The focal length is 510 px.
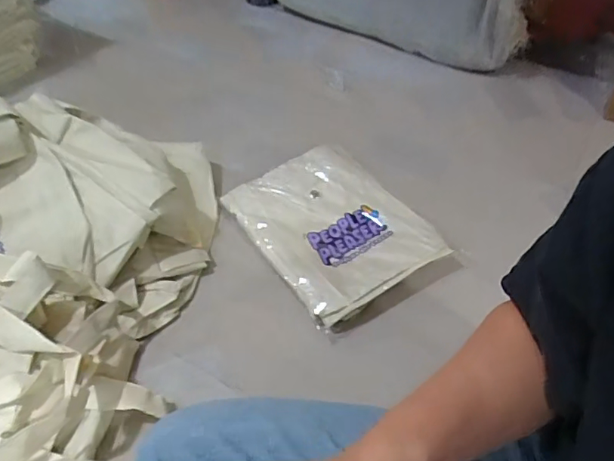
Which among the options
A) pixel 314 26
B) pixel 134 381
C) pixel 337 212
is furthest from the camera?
pixel 314 26

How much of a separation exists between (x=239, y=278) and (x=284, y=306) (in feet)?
0.28

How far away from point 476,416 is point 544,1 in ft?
3.14

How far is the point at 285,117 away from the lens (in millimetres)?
1101

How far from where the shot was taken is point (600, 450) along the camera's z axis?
30.1 centimetres

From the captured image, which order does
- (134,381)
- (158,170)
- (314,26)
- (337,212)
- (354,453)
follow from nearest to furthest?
1. (354,453)
2. (134,381)
3. (158,170)
4. (337,212)
5. (314,26)

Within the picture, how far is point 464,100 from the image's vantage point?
3.448 ft

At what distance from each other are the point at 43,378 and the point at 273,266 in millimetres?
315

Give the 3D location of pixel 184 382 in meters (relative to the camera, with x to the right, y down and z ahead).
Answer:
(-0.155, 0.192, 0.660)

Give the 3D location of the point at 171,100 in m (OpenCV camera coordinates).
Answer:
(-0.273, -0.264, 1.057)

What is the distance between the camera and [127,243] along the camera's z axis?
0.68m

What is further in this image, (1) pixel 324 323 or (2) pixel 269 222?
(2) pixel 269 222

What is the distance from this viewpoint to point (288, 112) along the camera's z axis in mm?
1103

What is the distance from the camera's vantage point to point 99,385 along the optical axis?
615 millimetres

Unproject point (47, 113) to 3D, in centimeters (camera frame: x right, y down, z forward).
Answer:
(-35.8, -16.1, 72.9)

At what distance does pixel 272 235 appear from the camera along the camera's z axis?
0.77m

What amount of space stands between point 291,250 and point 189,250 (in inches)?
5.76

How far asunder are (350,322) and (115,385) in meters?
0.30

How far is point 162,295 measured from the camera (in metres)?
0.71

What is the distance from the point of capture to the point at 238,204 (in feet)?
2.67

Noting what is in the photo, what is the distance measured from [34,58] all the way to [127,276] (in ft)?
1.91

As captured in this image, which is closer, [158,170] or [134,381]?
[134,381]

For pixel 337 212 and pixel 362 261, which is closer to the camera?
pixel 362 261
